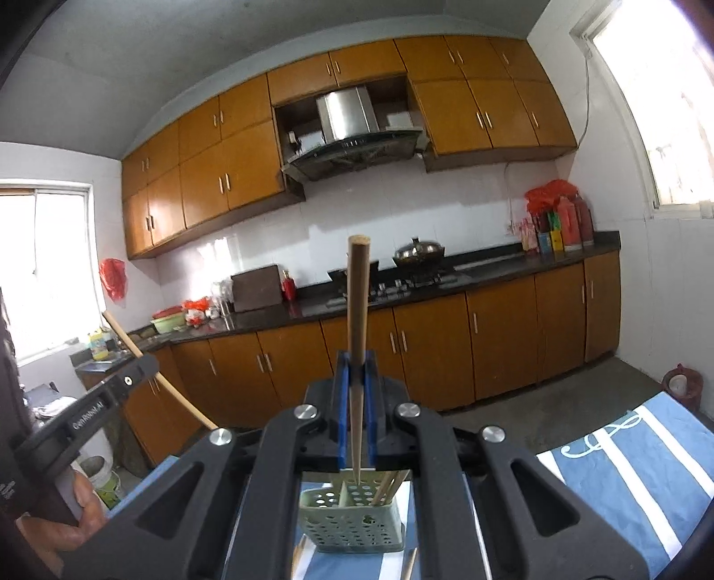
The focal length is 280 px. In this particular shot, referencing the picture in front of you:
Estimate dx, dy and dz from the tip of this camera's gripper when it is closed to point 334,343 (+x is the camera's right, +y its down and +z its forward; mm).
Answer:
(-113, 240, 1298)

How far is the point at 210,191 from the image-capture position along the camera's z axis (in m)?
1.589

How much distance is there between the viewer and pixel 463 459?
6.3cm

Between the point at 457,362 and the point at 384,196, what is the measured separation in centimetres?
119.9

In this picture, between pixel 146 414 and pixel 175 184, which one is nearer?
pixel 146 414

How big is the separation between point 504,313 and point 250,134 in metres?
1.882

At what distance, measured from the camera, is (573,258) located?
3.923ft

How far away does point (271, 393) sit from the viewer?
152.7 centimetres

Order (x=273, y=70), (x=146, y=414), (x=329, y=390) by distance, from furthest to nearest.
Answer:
(x=273, y=70)
(x=146, y=414)
(x=329, y=390)

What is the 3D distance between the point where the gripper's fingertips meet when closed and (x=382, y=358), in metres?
1.330

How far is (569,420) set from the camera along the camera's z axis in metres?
0.978

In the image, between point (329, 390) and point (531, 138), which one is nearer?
point (329, 390)

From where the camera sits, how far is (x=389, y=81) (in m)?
1.414

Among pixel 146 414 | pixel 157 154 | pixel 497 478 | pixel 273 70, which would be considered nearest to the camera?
pixel 497 478

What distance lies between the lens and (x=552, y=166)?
161.5cm

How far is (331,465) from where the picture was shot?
64 mm

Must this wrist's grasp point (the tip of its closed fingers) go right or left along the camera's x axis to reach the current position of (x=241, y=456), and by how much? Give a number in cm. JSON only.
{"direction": "left", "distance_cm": 3.4}

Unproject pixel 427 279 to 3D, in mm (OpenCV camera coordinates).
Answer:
(412, -68, 1533)

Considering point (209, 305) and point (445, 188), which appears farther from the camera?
point (209, 305)

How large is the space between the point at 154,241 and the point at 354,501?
87.92 inches

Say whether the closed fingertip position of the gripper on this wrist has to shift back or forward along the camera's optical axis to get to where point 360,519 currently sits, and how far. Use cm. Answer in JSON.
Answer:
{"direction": "forward", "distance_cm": 10.3}

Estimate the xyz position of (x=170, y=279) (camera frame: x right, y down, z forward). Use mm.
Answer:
(-1758, -108, 2171)

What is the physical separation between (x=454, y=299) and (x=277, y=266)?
4.192ft

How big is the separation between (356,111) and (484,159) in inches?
35.80

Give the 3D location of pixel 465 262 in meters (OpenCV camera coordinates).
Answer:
(0.770, -0.202, 1.816)

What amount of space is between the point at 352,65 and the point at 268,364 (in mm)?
1977

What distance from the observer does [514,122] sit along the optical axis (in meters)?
1.292
